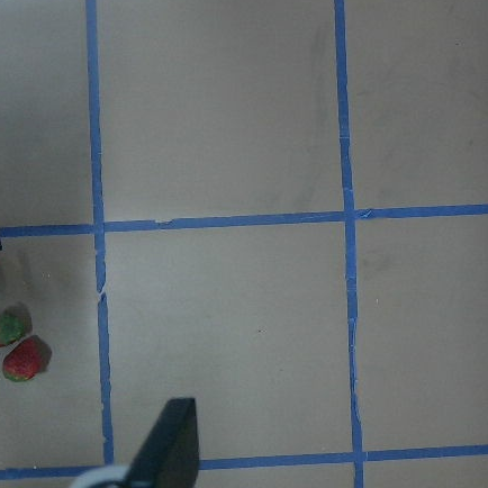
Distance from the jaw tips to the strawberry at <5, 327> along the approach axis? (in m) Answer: 0.312 m from the fingertips.
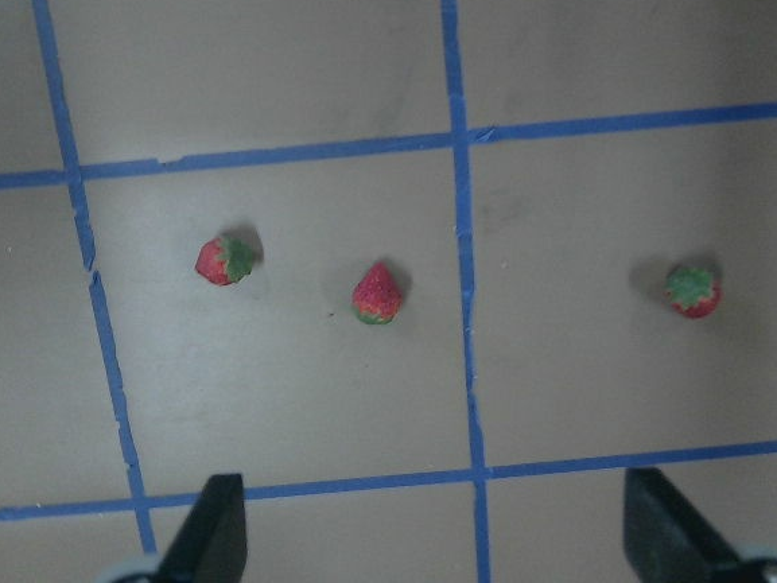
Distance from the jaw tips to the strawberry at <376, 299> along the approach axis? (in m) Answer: 0.233 m from the fingertips.
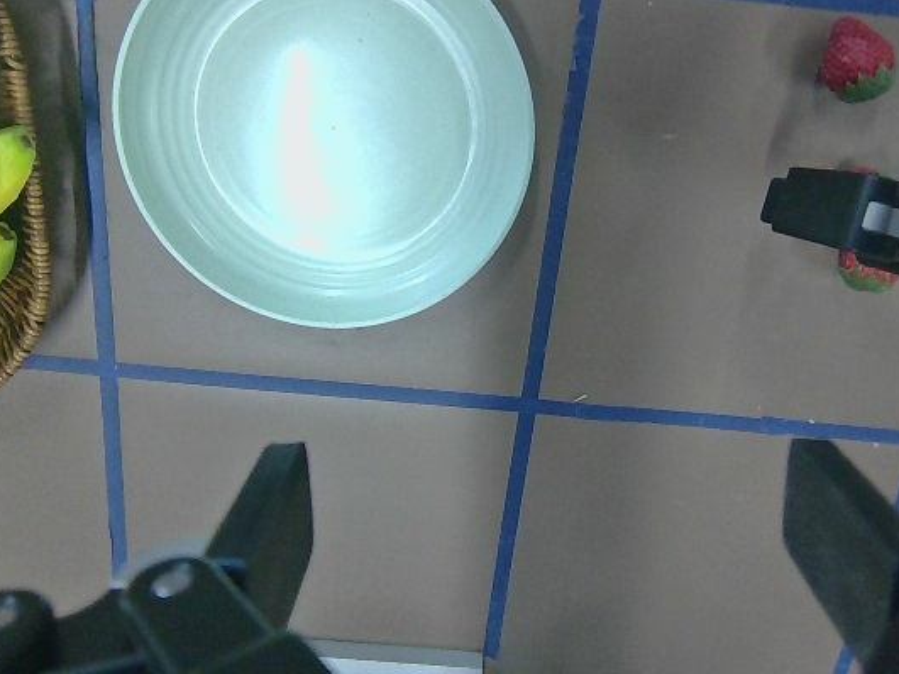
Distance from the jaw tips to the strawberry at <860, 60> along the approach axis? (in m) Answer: 0.231 m from the fingertips.
